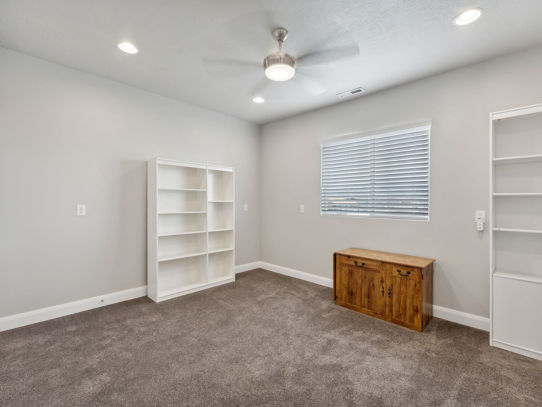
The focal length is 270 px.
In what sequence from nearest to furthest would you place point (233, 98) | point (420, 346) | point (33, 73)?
point (420, 346) < point (33, 73) < point (233, 98)

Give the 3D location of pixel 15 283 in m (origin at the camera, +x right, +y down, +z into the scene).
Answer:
(-2.58, 0.81, 2.76)

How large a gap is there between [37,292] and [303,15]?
3.71 metres

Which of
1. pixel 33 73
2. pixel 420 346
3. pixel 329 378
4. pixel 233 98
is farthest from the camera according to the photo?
pixel 233 98

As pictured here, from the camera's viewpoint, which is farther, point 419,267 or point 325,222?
point 325,222

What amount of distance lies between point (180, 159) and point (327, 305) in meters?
2.92

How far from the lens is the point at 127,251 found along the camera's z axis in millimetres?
3551

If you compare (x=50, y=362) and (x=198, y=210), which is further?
(x=198, y=210)

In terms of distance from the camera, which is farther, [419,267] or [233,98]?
[233,98]

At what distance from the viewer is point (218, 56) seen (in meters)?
2.73

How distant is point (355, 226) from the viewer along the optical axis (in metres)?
3.78

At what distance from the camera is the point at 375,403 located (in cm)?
174

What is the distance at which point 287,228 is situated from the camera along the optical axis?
471 cm

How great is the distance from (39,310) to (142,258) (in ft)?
3.70

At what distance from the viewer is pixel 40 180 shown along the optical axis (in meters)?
2.90

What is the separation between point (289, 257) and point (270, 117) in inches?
96.5

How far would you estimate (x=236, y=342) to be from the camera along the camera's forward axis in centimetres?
248

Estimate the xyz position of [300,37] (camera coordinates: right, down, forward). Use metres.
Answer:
(0.27, -1.47, 2.39)

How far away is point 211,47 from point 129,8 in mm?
710

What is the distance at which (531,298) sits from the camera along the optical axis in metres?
2.23

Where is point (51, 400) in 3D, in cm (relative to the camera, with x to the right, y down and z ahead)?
(-142, 128, 177)

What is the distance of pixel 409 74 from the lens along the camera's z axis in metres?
3.00

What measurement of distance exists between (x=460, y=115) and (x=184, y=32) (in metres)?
2.88
